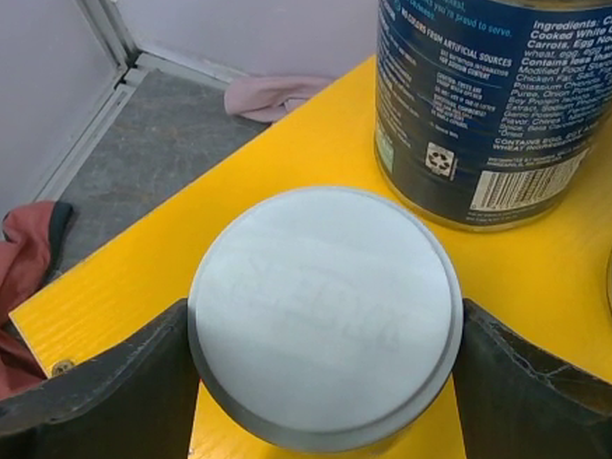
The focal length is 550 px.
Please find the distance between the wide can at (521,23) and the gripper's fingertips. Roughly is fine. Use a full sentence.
The gap between the jaw tips and the wide can at (521,23) is about 9cm.
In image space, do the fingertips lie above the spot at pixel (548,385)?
Yes.
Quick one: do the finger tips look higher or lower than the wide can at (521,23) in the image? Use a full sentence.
In the image, the finger tips appear lower than the wide can at (521,23).
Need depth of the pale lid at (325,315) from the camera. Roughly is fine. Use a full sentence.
The pale lid at (325,315) has a depth from the camera of 12cm.
